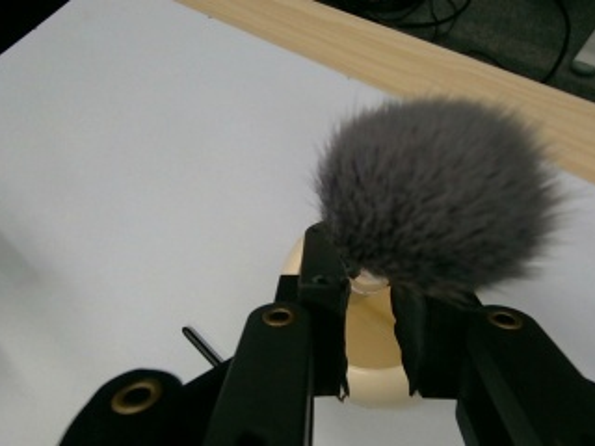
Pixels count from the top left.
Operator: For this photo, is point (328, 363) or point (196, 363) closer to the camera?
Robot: point (328, 363)
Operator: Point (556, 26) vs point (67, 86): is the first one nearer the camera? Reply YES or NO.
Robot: NO
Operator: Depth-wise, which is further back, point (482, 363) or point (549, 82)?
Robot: point (549, 82)
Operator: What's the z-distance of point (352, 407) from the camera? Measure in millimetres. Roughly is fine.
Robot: roughly 259 millimetres
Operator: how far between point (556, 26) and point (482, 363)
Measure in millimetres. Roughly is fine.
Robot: roughly 1406 millimetres
